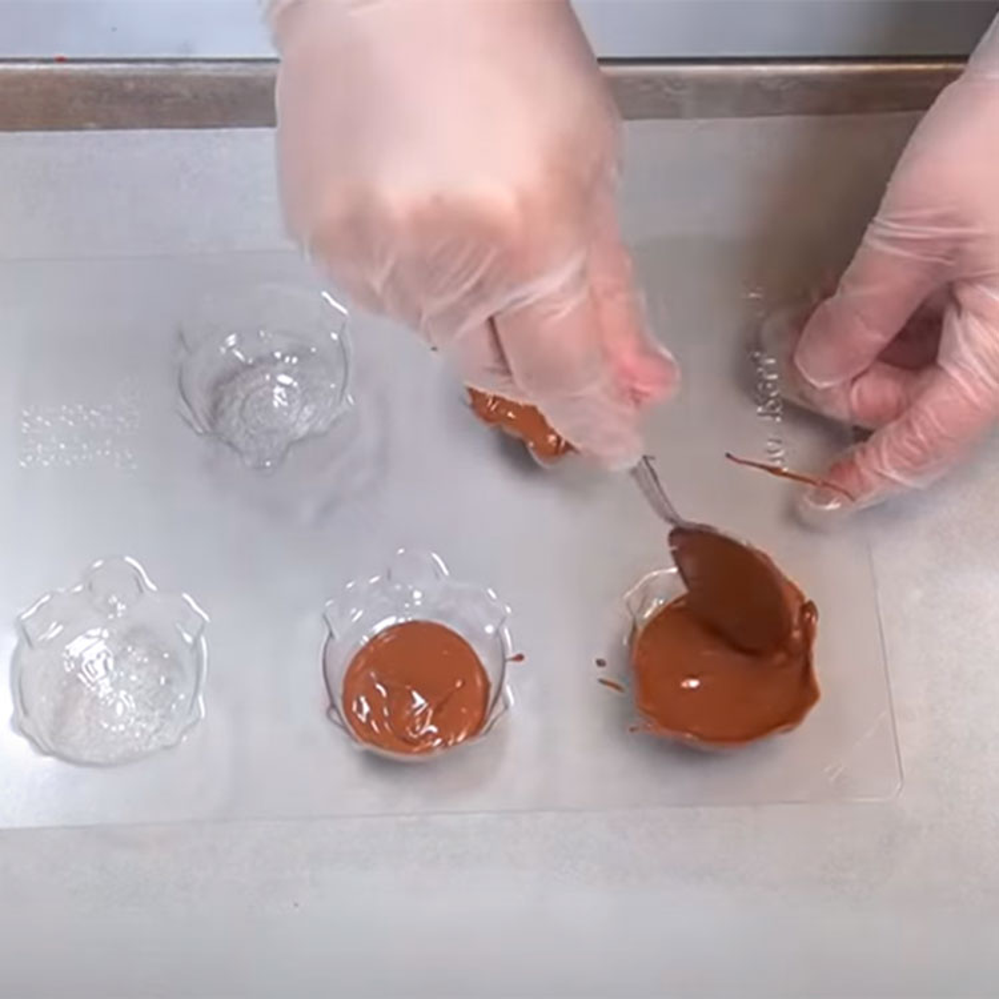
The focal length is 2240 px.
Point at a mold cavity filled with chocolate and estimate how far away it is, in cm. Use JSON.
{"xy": [725, 648], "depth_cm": 70.8}
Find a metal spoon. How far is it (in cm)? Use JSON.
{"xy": [722, 576], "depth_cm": 70.1}
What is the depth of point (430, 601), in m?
0.733
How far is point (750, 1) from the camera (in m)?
0.772
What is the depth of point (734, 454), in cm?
75.3
